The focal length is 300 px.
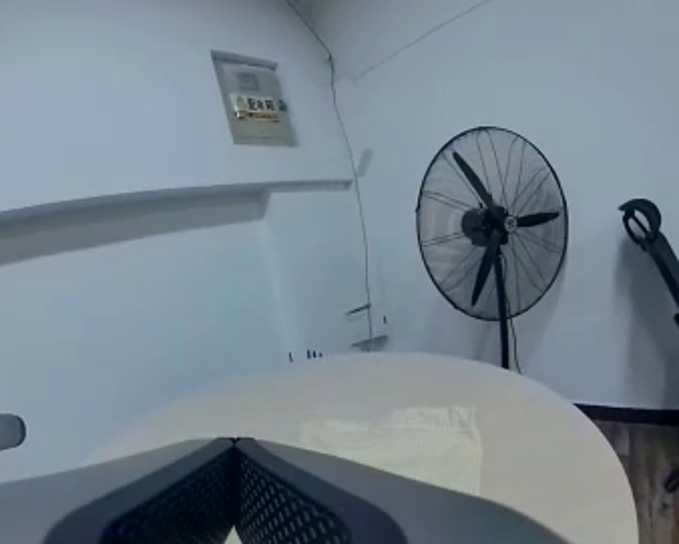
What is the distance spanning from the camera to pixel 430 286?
1.789 m

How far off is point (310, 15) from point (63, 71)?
5.683 ft

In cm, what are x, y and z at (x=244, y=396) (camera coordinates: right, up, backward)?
(-24.4, -33.8, -74.5)

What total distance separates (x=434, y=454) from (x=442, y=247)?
0.894 metres

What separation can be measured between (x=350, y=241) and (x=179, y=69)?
128.8 cm

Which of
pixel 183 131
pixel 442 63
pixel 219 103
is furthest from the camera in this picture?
pixel 442 63

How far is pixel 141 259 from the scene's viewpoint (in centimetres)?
104.5

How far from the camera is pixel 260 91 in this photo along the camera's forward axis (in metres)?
1.466

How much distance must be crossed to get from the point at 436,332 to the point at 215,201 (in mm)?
1418

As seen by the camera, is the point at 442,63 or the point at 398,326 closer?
the point at 442,63

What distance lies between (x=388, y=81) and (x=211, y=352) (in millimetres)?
1774

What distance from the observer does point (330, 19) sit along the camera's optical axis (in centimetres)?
176.2

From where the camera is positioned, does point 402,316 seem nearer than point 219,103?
No

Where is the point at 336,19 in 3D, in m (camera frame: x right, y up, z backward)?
(0.087, 1.659, -1.742)

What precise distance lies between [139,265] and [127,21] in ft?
3.792

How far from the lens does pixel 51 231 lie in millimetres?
780

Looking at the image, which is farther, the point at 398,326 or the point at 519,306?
the point at 398,326

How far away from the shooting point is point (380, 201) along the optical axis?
1.881 meters

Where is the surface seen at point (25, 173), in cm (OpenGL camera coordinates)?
(-99.5, 36.3, -62.7)

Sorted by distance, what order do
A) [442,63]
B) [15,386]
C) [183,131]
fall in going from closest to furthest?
[15,386] → [183,131] → [442,63]

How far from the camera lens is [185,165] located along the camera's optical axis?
109.2 cm

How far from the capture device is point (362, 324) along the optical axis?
1868mm

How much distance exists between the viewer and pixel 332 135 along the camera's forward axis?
1800 mm
